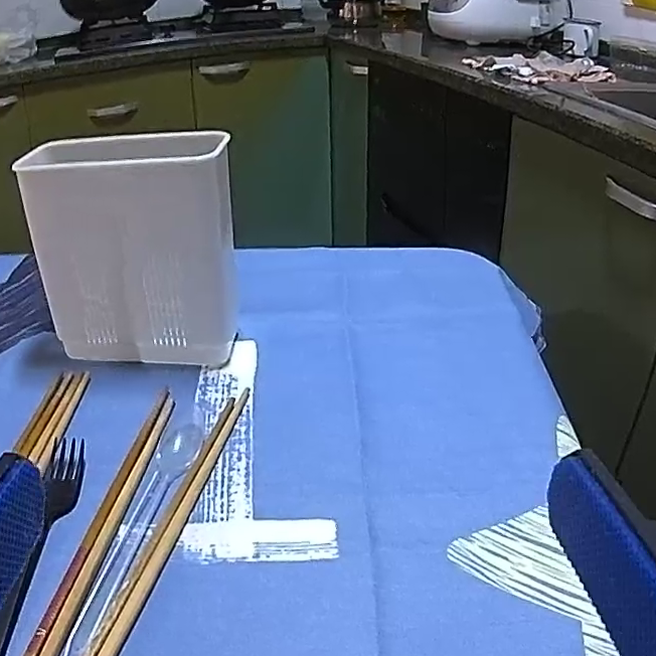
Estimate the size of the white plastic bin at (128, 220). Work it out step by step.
Physical size ≈ 16.5 cm
Opposite edges: (120, 136), (132, 360)
Size in pixels = √((132 − 120)² + (360 − 136)²) = 224 px
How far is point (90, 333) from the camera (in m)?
0.445
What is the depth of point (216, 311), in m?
0.425
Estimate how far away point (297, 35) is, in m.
1.686
